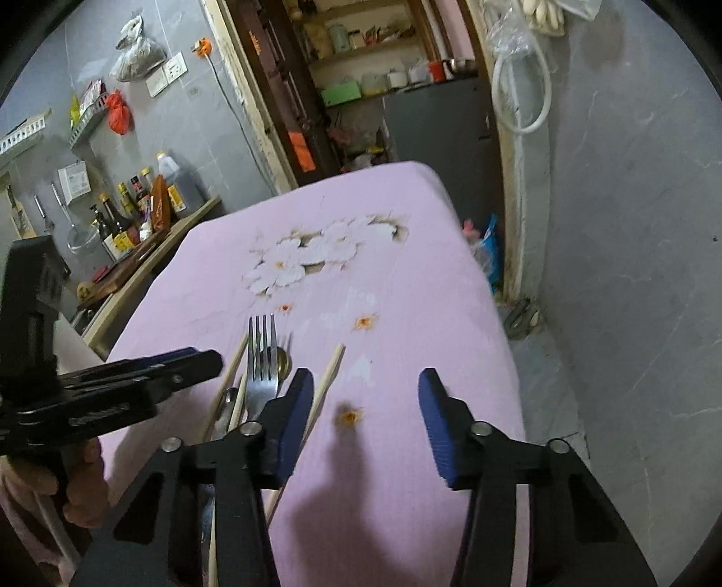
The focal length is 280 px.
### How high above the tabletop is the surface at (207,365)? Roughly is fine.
Its height is 1 inch.

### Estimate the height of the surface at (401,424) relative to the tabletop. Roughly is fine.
It's 0 inches up.

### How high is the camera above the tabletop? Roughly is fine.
It's 5 inches up.

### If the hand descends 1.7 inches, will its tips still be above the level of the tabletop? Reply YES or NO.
NO

